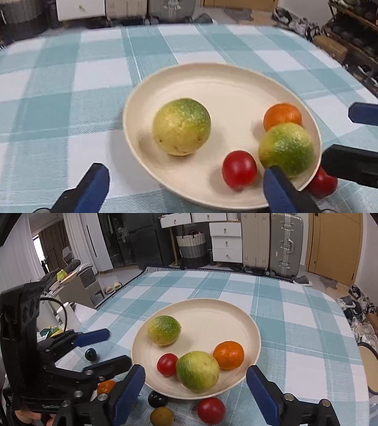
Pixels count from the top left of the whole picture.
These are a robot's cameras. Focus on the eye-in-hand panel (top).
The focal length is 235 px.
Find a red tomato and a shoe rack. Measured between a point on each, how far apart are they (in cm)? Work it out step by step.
Red tomato: at (239, 170), depth ≈ 20.1 cm
Shoe rack: at (371, 17), depth ≈ 131.1 cm
Difference in the image plane ≈ 158.8 cm
Depth difference = 131.1 - 20.1 = 111.0 cm
Distance = sqrt(difference in the image plane^2 + depth difference^2) = sqrt(158.8^2 + 111.0^2) = 193.7 cm
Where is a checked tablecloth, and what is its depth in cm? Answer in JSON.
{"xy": [40, 78], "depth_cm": 32.6}
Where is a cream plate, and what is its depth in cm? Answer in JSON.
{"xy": [223, 85], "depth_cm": 33.9}
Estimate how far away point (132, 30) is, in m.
0.49
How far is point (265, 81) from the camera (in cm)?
32.6
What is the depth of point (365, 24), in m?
1.50
